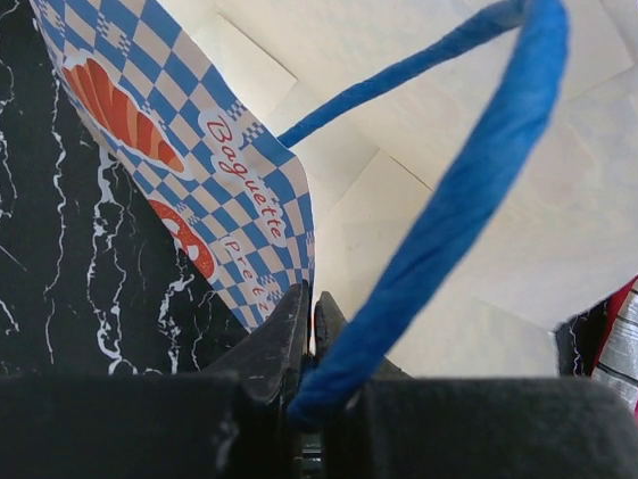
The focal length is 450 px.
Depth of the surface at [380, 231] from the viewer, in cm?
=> The depth is 39.9 cm.
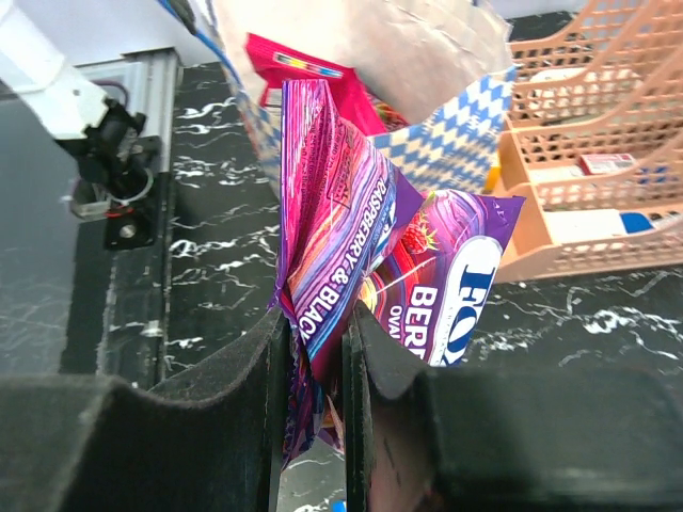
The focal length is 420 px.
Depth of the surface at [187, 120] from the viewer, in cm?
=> The depth is 68.0 cm.
